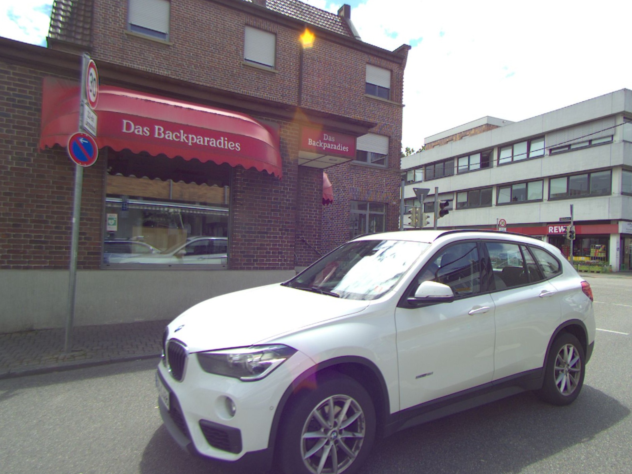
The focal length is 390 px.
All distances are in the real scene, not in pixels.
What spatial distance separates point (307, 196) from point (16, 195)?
19.6 feet

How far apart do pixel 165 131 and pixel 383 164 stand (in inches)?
516

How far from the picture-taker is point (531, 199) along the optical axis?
111 ft

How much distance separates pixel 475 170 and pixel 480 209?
3.83m

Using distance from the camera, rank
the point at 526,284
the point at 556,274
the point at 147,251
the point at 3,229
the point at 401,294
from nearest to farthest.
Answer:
the point at 401,294 < the point at 526,284 < the point at 556,274 < the point at 3,229 < the point at 147,251

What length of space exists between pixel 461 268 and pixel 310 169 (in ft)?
23.9

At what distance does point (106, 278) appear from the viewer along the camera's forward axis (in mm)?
6507

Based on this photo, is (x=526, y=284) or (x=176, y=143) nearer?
(x=526, y=284)

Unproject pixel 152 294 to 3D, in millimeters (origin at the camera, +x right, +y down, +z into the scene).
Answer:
(-2852, 959, 6855)

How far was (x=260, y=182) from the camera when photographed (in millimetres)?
7930

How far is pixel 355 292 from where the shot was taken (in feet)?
10.6

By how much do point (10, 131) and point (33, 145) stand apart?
352mm

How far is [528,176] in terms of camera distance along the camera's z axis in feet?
112

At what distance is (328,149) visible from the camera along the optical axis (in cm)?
870

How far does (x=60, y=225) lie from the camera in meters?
6.25

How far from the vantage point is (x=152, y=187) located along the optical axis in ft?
56.6

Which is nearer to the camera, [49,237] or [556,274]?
[556,274]

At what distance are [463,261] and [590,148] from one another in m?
32.4

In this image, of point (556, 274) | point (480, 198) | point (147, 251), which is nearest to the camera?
point (556, 274)

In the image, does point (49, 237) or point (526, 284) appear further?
point (49, 237)

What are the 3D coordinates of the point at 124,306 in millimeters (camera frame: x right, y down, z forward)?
(-3236, 1123, 6660)

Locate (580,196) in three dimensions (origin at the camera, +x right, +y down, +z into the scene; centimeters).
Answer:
(2033, -300, 3012)

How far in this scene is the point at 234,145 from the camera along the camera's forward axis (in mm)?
6600
